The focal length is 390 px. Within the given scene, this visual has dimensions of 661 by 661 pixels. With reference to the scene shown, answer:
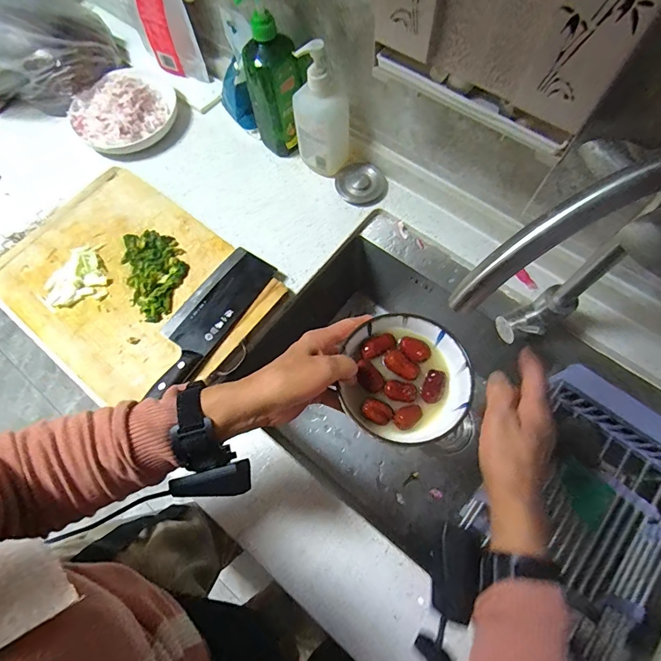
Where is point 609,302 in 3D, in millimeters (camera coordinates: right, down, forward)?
(410, -41, 576)

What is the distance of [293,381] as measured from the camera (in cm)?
35.2

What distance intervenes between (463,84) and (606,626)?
0.678 m

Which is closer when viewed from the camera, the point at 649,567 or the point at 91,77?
the point at 649,567

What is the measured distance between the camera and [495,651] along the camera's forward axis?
288 millimetres

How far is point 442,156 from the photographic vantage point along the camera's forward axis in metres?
0.599

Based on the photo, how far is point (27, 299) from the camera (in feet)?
1.984

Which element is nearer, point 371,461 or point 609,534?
point 609,534

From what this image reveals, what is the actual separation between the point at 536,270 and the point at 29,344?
1.618m

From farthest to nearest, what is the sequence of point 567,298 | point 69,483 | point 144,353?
1. point 144,353
2. point 567,298
3. point 69,483

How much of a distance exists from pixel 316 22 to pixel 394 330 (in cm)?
45.4

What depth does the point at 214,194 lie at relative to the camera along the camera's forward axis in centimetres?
69.3

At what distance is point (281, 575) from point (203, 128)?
74.8 cm

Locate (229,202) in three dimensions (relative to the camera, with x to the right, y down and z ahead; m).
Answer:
(-0.178, -0.224, 0.686)

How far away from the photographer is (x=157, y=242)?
2.034ft

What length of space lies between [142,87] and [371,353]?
676 mm

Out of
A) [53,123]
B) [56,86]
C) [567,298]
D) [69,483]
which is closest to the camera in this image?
[69,483]

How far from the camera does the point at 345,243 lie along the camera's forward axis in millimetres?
656

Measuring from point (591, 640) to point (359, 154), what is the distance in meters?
0.782

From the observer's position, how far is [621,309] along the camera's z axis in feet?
1.870

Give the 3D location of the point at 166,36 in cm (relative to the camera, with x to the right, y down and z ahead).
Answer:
(-30.5, -54.8, 73.1)

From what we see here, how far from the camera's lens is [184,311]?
0.583 metres

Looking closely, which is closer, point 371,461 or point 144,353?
point 144,353
